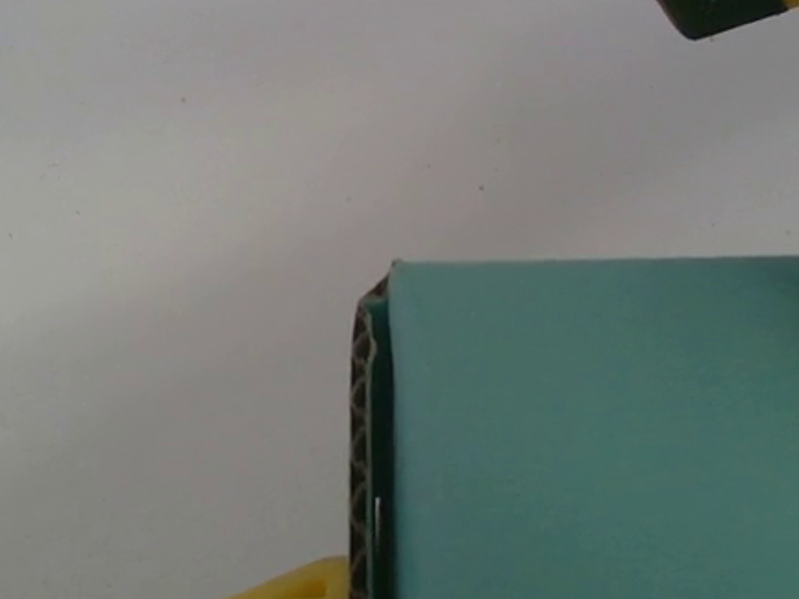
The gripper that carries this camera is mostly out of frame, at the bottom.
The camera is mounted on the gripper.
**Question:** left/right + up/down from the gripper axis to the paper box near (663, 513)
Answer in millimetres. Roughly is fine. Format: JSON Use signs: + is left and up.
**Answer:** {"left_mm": -27, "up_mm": 26}

